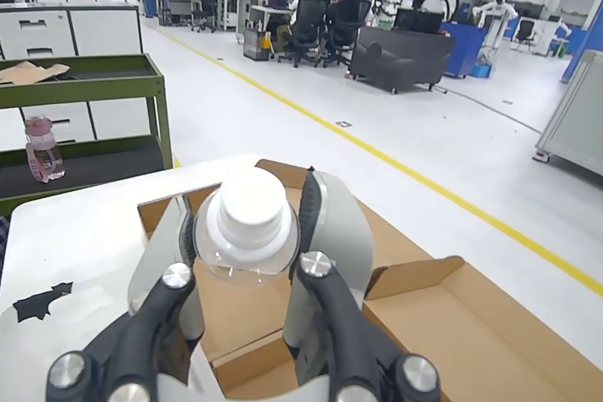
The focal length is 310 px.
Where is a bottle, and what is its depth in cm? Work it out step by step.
Pixel: (43, 152)
Edges: (33, 116), (50, 180)
Apparent span = √((50 - 33)² + (180 - 116)²) = 66 px
Actual span ≈ 21.5 cm
Distance = focal length · actual span / apparent span = 310 · 21.5 / 66 = 101.0 cm
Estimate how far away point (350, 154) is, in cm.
211.6
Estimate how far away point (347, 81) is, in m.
3.63
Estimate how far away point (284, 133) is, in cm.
233.8
